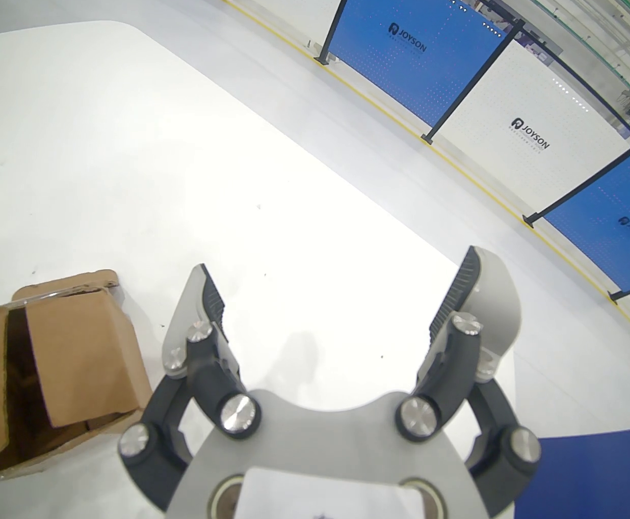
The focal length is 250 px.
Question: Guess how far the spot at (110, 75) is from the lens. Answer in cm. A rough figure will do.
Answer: around 36 cm

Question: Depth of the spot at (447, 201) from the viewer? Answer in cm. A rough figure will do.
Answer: around 209 cm

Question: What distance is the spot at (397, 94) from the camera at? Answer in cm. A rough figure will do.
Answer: around 250 cm

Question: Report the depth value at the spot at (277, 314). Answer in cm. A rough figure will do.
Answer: around 28 cm

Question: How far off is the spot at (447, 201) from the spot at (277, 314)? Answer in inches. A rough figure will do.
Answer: around 90 in

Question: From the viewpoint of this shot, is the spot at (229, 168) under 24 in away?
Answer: yes

